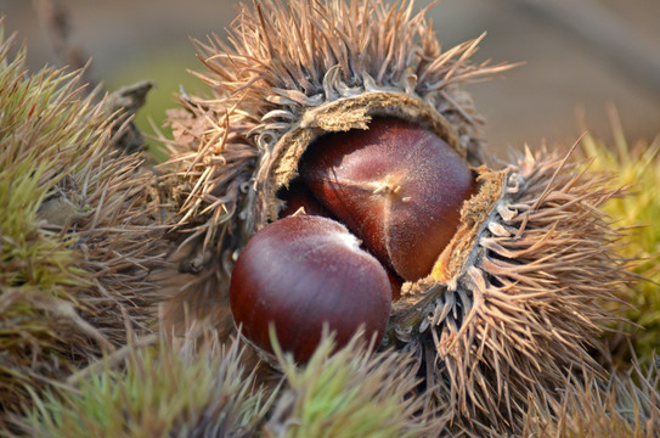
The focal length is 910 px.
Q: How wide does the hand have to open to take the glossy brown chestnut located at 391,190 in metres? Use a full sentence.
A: To grasp the glossy brown chestnut located at 391,190, the gripper must open about 0.029 m.
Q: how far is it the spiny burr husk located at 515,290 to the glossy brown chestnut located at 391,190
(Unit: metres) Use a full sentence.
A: From the spiny burr husk located at 515,290 to the glossy brown chestnut located at 391,190 it is 0.026 m.
